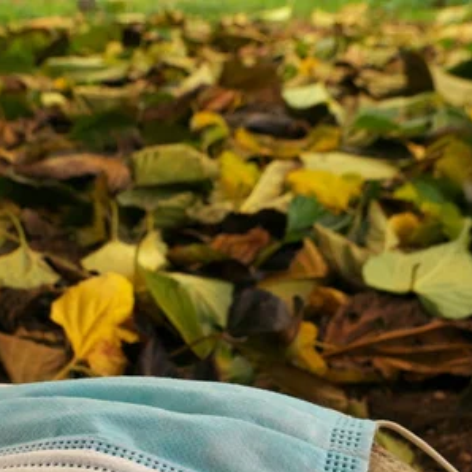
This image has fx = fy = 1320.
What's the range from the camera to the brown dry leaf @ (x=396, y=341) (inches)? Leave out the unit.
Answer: 27.7
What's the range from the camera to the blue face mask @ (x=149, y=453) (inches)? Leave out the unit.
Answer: 18.5
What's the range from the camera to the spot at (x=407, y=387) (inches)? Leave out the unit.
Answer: 27.1
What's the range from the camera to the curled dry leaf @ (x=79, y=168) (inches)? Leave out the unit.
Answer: 34.6
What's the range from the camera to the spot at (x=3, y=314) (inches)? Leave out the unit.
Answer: 28.6
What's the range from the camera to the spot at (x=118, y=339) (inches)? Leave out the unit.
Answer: 26.2
